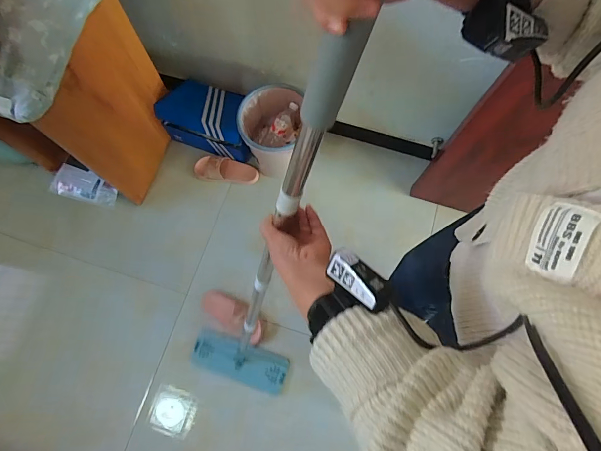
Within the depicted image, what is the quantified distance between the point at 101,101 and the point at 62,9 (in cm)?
37.8

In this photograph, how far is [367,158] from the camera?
1413 millimetres

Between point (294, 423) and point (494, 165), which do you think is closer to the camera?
point (494, 165)

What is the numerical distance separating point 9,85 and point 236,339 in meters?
0.911

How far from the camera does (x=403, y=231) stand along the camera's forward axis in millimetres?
1351

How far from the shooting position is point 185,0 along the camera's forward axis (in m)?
1.086

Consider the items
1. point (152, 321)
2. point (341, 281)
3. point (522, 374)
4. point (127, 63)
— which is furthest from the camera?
point (152, 321)

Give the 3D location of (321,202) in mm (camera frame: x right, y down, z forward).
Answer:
(82, -89, 1367)

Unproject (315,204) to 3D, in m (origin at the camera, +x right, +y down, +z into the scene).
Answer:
(0.058, -0.081, 1.361)

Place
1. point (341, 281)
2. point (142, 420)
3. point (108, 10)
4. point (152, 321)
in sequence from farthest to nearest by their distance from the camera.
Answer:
point (152, 321) → point (142, 420) → point (108, 10) → point (341, 281)

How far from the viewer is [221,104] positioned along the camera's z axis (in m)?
1.323

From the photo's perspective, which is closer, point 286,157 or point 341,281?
point 341,281

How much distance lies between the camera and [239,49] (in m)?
1.261

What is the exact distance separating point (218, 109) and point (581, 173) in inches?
49.23

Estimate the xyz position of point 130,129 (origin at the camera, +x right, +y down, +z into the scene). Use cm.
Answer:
(-56.6, -32.0, 116.8)

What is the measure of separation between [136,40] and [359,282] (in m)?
1.137

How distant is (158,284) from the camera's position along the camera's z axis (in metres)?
1.346

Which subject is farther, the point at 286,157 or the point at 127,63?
the point at 286,157

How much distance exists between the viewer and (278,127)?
1.259 meters

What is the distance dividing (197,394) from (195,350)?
0.494 feet

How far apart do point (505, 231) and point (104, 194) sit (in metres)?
1.308

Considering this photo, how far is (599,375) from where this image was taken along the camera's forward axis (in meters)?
0.134

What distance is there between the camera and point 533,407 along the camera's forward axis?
152mm
